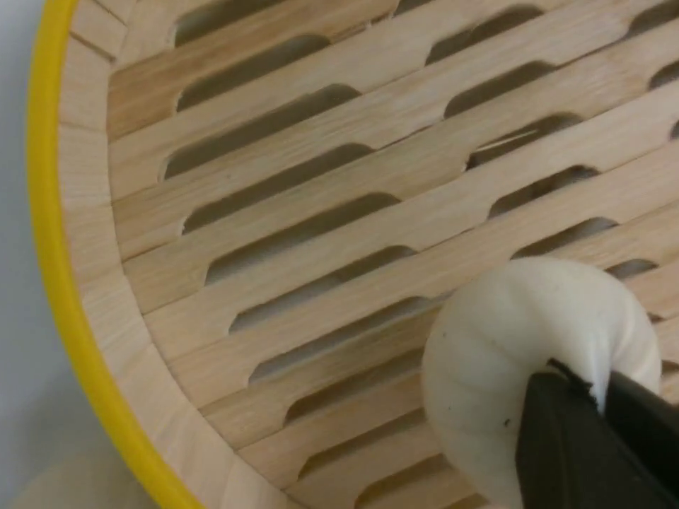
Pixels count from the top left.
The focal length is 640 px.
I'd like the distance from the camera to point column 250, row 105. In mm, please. About 157 mm from the camera.
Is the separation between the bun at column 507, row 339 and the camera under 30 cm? Yep
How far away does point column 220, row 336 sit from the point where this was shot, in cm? About 16.0 cm.
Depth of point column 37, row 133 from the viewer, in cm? That's 11.9 cm.
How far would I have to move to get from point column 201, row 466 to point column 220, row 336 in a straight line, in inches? Approximately 1.3 in.
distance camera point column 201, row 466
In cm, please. Maybe 13.9 cm.
